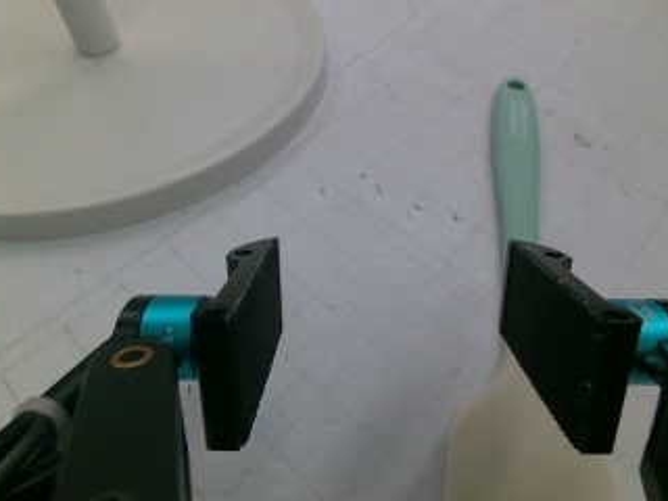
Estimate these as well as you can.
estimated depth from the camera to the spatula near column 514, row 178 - 6.7 inches
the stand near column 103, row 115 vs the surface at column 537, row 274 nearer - the surface at column 537, row 274
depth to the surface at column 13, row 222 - 6.0 inches
